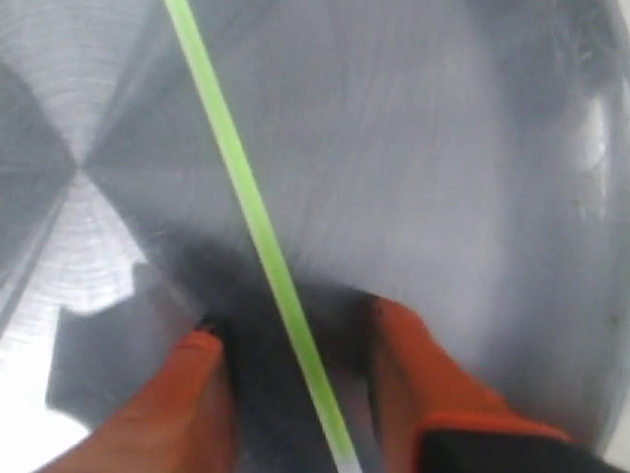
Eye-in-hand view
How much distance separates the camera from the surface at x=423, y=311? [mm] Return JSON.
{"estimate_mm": 129}

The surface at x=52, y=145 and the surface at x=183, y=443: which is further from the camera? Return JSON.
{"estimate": "surface at x=52, y=145"}

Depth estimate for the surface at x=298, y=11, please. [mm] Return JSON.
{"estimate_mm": 132}

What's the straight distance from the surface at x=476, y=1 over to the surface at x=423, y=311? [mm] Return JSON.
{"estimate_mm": 77}

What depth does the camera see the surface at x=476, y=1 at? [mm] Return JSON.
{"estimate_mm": 135}

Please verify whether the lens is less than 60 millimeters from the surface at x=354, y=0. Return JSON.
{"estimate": false}

